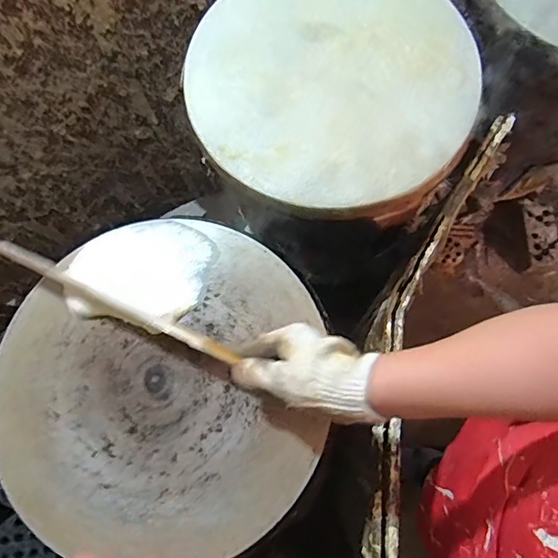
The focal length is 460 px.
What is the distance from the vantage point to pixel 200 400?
521 mm

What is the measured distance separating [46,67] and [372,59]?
559mm

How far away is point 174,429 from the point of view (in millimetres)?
513

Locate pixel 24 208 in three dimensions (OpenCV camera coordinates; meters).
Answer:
(-0.579, -0.163, 1.086)

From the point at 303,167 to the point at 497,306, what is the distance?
3.416 feet

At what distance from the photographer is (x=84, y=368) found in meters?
0.540

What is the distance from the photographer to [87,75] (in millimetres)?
850

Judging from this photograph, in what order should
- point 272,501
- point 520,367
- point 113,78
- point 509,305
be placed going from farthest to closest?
point 509,305
point 113,78
point 272,501
point 520,367

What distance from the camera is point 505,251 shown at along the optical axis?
142.7 cm

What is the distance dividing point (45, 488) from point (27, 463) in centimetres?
3.4

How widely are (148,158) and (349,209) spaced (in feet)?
2.435

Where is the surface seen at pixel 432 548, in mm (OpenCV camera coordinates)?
(238, 414, 716)

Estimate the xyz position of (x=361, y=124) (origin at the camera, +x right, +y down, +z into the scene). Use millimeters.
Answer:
(106, -197, 579)

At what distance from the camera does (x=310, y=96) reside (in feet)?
1.942

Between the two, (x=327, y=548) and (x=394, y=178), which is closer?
(x=394, y=178)

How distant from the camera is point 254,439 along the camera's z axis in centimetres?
51.1

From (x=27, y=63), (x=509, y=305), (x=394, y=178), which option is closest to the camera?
(x=394, y=178)

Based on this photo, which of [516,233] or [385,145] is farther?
[516,233]

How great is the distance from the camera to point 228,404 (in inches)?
20.46

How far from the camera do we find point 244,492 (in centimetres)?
49.7

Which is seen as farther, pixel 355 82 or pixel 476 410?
pixel 355 82

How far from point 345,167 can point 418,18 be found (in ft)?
0.799

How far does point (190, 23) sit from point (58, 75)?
254 mm
